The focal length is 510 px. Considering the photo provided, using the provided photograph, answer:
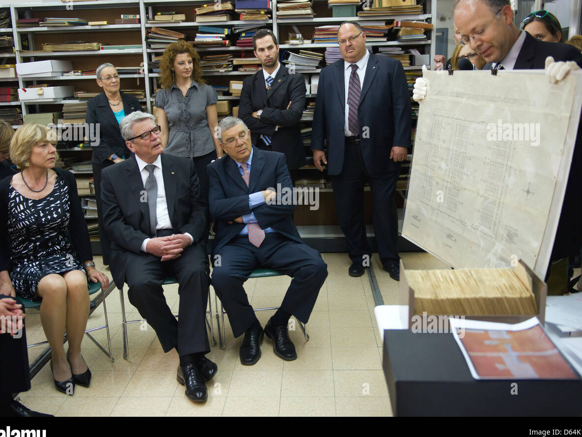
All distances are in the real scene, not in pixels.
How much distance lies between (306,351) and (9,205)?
1886mm

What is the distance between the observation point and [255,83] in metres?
4.41

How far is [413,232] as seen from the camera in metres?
2.35

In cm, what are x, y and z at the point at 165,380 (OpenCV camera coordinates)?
(-70, 91, 287)

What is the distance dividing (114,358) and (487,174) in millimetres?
2447

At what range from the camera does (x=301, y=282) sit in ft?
9.81

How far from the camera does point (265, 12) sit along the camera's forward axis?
481 centimetres

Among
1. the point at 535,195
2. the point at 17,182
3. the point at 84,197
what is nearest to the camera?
the point at 535,195

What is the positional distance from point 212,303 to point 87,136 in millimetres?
1860

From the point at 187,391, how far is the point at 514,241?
1801 millimetres

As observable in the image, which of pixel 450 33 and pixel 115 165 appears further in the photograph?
pixel 450 33

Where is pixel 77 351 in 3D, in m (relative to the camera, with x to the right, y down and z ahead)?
(-1.19, 0.74, 2.85)

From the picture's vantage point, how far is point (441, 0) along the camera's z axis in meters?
12.3

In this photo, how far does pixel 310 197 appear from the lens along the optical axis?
5.06 metres

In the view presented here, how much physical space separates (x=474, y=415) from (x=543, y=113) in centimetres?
94

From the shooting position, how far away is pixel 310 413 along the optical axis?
8.16 feet

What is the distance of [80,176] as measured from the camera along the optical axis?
17.1 feet

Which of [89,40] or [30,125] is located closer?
[30,125]

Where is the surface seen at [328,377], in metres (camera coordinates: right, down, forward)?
(0.21, 0.88, 2.81)

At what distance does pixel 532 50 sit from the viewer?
1.92 metres

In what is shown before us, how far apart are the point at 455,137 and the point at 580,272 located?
2.86 m
